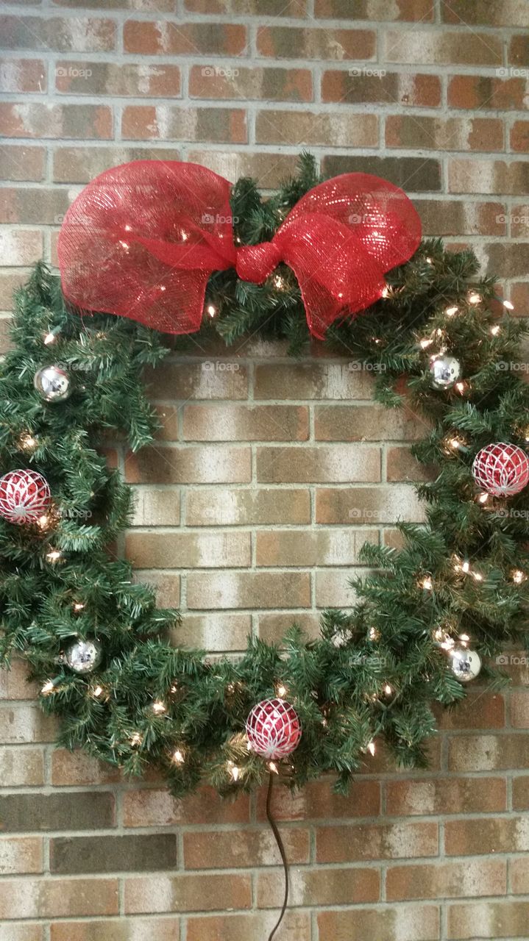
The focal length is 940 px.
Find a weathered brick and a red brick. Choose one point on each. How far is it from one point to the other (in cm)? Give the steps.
Weathered brick: at (112, 853), depth ≈ 145.1 cm
Red brick: at (187, 893), depth ≈ 145.7 cm
Difference in the image plane ≈ 13.3 cm
Depth difference = 145.7 − 145.1 = 0.6 cm
Total distance = √(difference in the image plane² + depth difference²) = √(13.3² + 0.6²) = 13.3 cm
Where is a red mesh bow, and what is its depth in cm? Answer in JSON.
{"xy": [191, 239], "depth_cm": 138.7}
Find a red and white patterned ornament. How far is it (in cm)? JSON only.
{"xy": [273, 728], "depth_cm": 131.8}
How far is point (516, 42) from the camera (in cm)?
150.8
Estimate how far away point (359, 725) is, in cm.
133.8
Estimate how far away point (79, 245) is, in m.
1.364
